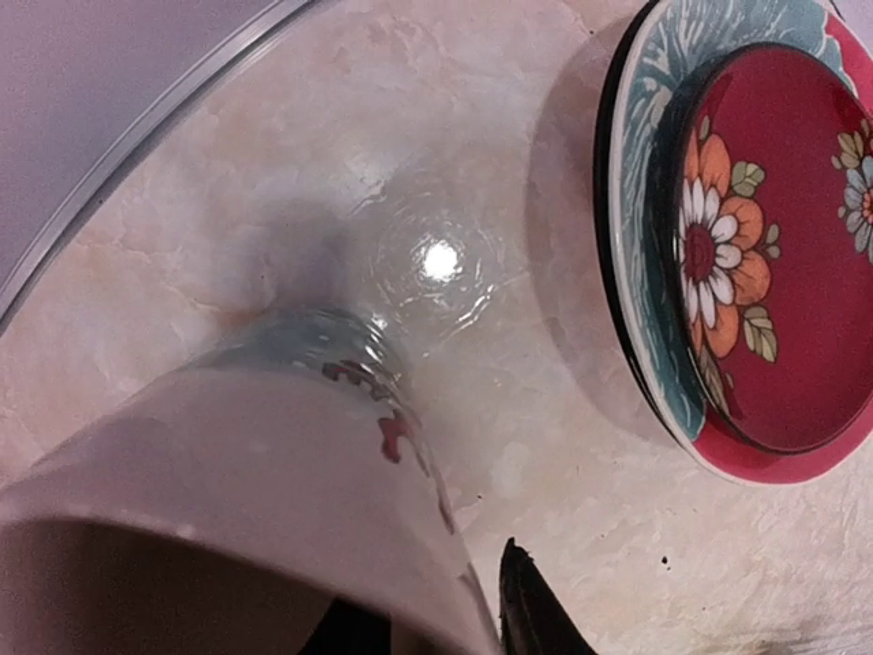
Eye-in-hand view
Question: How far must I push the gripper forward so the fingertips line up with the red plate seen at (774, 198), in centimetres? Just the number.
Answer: 8.8

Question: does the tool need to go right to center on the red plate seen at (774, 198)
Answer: yes

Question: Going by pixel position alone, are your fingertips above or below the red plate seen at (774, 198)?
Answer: below

